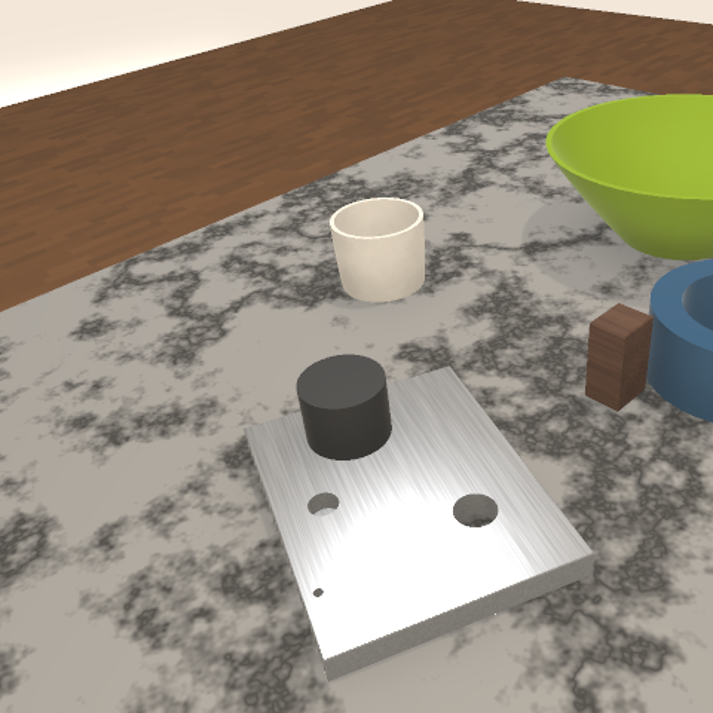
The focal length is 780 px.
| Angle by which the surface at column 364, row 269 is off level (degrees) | 87° |
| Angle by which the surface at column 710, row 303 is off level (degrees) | 90° |
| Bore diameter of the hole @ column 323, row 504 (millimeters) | 16 millimeters |
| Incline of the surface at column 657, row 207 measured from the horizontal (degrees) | 56° |
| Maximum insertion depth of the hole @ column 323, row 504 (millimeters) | 12 millimeters |
